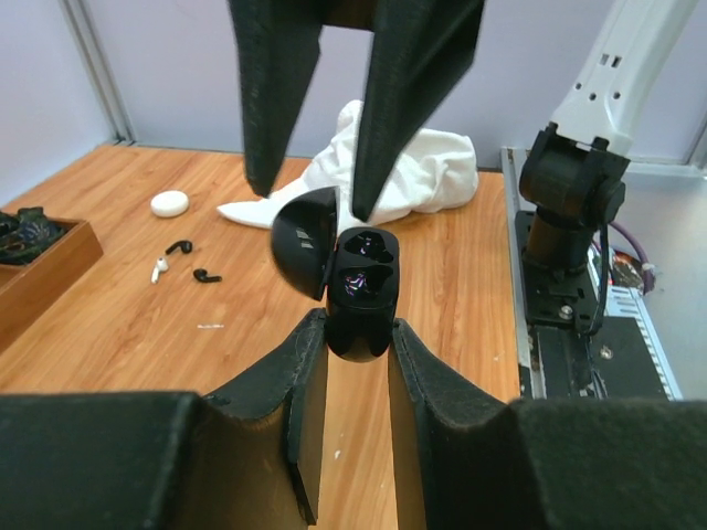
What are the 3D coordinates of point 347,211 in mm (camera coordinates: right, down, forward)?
(-16, -73, 546)

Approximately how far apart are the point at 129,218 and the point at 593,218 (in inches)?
22.22

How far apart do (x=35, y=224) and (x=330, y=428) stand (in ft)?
1.272

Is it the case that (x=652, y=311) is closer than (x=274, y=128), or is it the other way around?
(x=274, y=128)

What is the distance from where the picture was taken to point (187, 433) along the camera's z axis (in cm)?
3.8

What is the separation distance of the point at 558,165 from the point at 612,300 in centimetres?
15.9

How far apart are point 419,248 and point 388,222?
66 millimetres

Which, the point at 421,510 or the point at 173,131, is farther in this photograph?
the point at 173,131

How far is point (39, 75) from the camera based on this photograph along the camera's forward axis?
2.248ft

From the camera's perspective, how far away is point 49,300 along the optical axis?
0.452 metres

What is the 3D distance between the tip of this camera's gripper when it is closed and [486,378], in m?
0.259

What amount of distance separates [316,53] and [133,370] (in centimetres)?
34.4

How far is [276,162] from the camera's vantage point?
5.43 inches

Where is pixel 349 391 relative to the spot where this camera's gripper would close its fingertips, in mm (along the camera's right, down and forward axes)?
(-8, 85, 215)

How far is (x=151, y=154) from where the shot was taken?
745 mm

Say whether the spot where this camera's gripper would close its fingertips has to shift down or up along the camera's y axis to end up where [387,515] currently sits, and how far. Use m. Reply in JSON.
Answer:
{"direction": "down", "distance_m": 0.147}

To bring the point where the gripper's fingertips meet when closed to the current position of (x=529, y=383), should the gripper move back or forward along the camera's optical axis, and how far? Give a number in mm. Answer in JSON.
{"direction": "forward", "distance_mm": 217}

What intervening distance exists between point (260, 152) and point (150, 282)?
411 mm

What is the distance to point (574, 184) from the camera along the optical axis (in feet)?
1.238

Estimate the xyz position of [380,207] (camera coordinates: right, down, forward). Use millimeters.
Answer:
(25, -75, 525)

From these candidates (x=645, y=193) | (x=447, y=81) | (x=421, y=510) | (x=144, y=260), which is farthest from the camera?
(x=645, y=193)

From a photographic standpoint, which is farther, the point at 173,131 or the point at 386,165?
the point at 173,131

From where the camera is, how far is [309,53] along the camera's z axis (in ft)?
0.484

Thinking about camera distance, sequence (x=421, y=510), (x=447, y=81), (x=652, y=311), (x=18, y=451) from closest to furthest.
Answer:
(x=18, y=451)
(x=421, y=510)
(x=447, y=81)
(x=652, y=311)

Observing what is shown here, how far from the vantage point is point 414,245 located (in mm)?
521

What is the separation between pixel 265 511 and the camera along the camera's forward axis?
0.065m

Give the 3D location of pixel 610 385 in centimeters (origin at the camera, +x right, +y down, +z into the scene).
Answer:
(20.9, 9.8, 35.8)
